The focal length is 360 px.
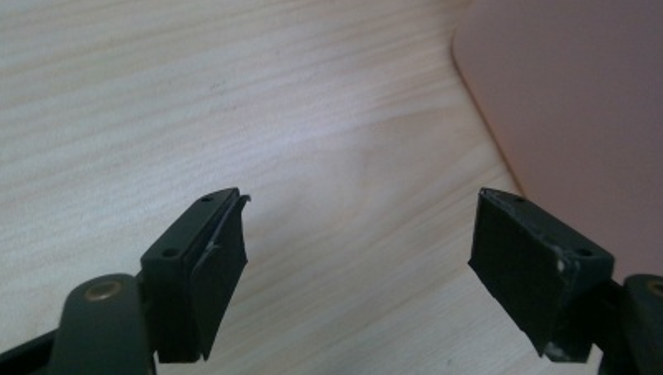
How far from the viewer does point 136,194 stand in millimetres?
130

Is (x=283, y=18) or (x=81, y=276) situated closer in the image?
(x=81, y=276)

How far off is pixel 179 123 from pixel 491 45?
0.413 feet

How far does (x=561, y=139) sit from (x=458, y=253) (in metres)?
0.060

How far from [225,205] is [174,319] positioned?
1.20 inches

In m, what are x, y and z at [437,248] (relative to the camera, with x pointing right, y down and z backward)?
(0.046, 0.026, -0.156)

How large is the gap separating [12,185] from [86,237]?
0.030 meters

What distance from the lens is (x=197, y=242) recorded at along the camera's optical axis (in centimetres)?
7.3

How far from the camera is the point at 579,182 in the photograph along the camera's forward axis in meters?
0.135

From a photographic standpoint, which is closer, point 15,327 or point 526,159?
point 15,327

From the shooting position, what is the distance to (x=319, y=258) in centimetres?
14.4

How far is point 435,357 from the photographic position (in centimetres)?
14.9

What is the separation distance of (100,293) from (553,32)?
0.144m

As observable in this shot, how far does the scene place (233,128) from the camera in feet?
0.464

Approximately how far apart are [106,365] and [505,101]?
6.17 inches

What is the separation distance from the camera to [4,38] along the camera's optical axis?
126mm

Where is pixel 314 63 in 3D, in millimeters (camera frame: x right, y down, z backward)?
(-7, -53, -152)

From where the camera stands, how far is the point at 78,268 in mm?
123

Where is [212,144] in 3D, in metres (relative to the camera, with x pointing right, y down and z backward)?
(-0.046, -0.017, -0.139)

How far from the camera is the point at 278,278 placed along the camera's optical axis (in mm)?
139

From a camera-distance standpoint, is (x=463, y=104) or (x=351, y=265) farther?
(x=463, y=104)
